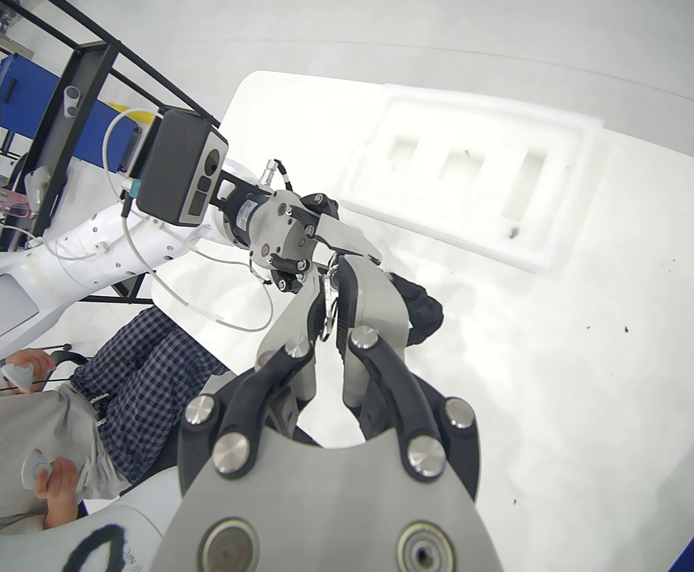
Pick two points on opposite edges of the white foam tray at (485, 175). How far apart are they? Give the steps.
Real span: about 30.4 cm
Edges: (369, 128), (575, 198)
Span in pixels = sqrt((575 - 369)^2 + (198 - 128)^2) = 218 px
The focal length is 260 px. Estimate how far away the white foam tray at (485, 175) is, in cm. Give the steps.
Distance = focal length * real span / span in pixels = 260 * 30.4 / 218 = 36.3 cm
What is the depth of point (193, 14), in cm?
177.0
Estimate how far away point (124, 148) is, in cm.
165.0
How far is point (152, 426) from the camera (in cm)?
66.3
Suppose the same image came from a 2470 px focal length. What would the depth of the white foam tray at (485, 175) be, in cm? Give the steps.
Distance = focal length * real span / span in pixels = 2470 * 30.4 / 218 = 344.4 cm
